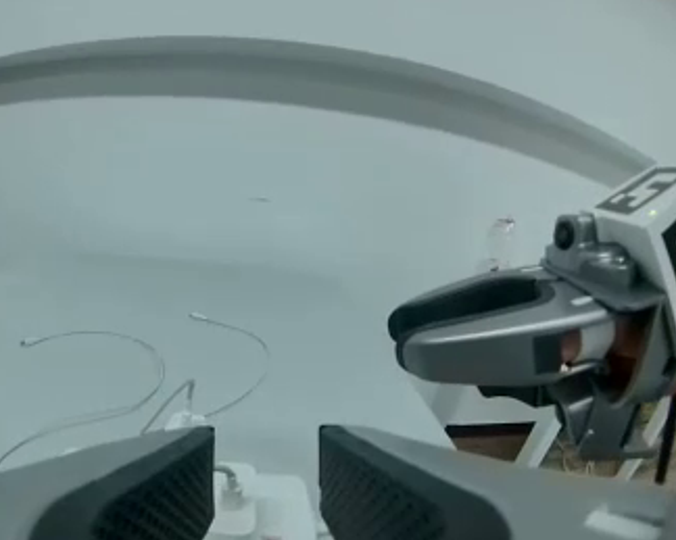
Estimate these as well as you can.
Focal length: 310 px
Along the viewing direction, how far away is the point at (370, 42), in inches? 34.7 inches
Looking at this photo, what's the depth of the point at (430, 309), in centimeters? 20.5 centimeters
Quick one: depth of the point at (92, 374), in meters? 0.340 meters
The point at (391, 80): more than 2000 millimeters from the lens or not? no
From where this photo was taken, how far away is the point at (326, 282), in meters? 1.065 meters
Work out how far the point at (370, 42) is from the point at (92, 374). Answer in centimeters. 111.3 centimeters
